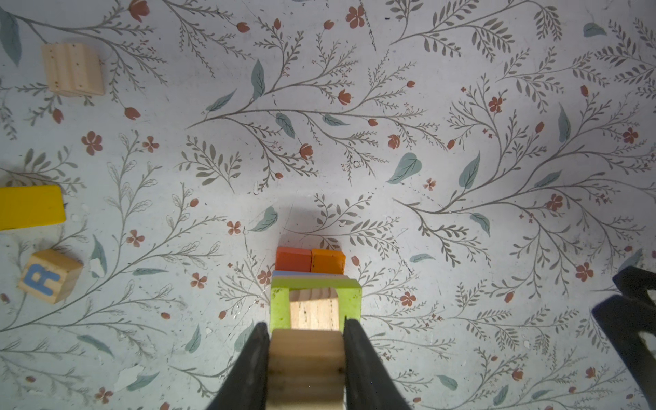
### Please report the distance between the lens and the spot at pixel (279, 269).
19.2 centimetres

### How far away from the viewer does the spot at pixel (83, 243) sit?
19.5 centimetres

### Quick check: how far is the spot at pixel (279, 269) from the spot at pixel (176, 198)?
10.4 centimetres

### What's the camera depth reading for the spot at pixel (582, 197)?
21.9 centimetres

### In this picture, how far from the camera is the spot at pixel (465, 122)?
20.5 centimetres

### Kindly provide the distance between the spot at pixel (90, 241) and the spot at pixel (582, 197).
44.7 centimetres

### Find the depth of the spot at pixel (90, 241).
19.5 centimetres

